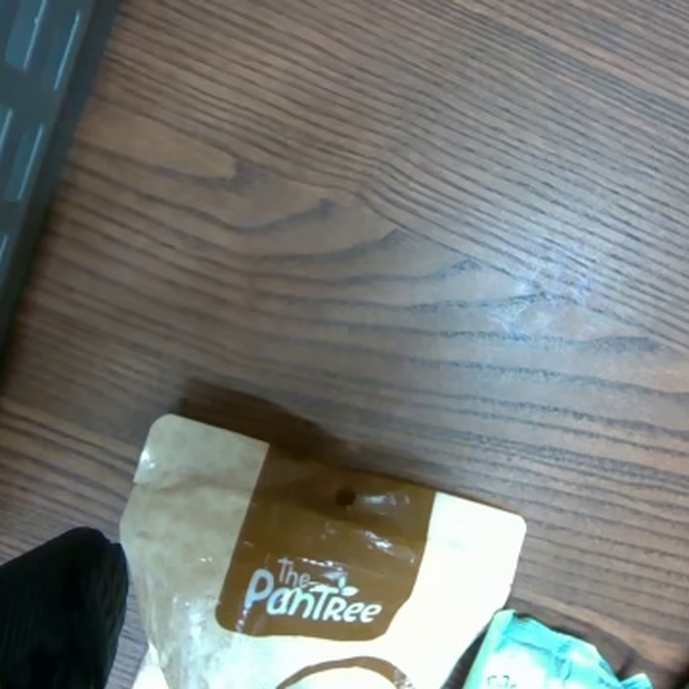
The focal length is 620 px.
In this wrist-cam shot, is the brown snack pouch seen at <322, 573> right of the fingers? no
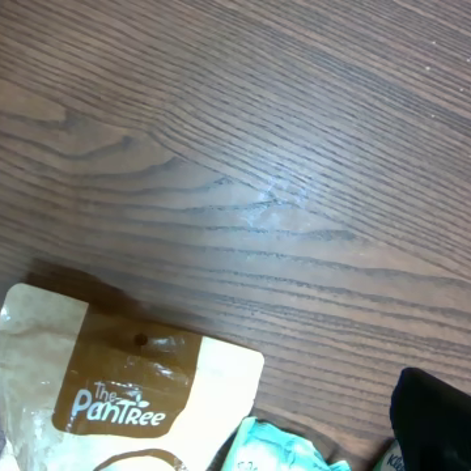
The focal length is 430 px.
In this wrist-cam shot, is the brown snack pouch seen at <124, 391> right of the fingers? no
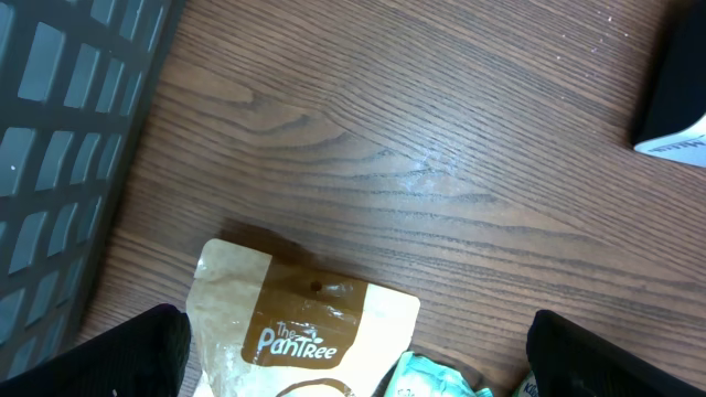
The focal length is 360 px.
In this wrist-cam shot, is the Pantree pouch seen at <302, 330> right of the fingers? no
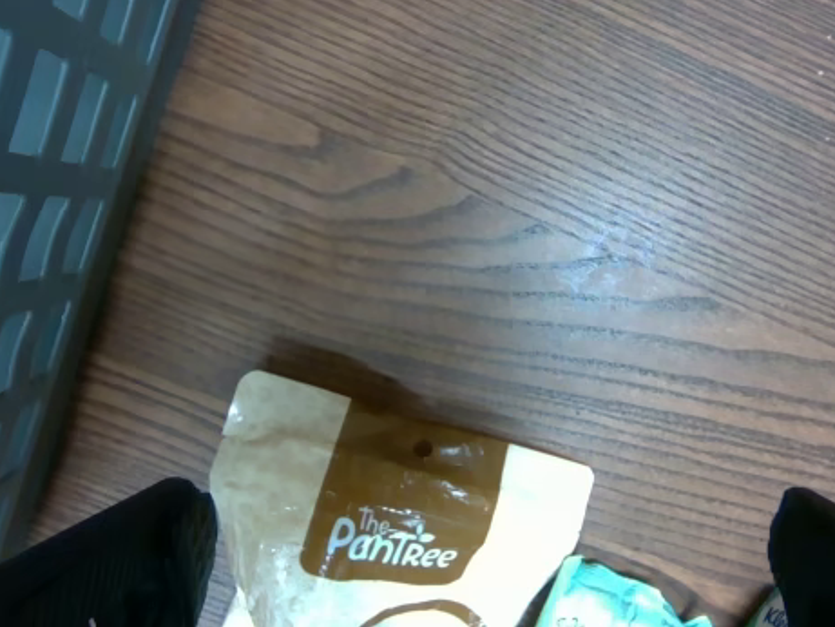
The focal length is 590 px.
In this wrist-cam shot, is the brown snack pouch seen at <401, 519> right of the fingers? no
